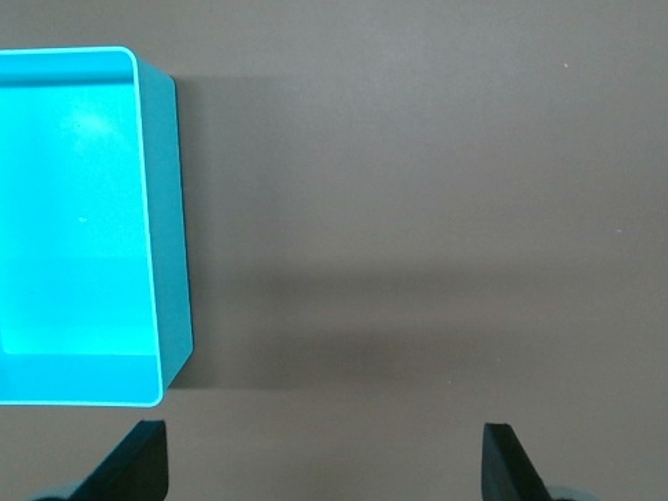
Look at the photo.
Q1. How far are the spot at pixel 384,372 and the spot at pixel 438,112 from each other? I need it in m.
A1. Close to 0.280 m.

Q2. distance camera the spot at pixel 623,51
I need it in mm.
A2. About 491 mm.

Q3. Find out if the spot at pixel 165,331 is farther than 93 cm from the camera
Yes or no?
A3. no

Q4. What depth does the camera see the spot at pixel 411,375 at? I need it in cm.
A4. 57.8 cm, roughly.

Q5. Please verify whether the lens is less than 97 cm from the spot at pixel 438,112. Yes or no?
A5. yes

